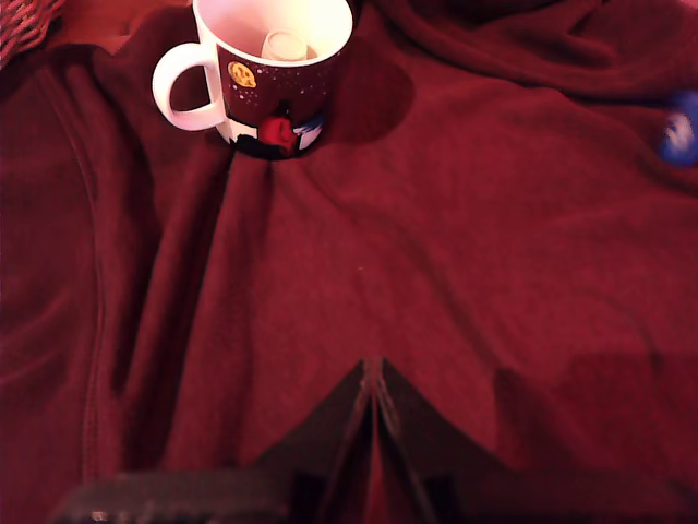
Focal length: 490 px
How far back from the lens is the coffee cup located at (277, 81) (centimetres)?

~24.9 centimetres

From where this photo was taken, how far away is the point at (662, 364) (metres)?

~0.271 metres

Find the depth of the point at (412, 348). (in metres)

~0.260 metres

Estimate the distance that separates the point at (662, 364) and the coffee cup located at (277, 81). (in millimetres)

~255 millimetres

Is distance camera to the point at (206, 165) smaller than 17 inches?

yes

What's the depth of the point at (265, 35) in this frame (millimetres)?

~301 millimetres

